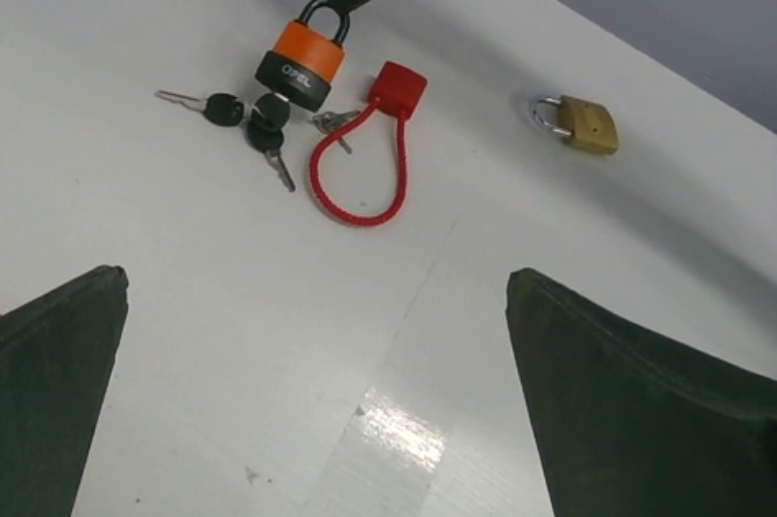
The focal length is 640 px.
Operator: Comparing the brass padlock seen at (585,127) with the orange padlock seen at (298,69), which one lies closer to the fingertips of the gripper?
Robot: orange padlock
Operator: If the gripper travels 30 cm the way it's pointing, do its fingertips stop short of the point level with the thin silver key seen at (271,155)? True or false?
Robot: false
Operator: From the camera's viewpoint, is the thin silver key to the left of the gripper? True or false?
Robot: true
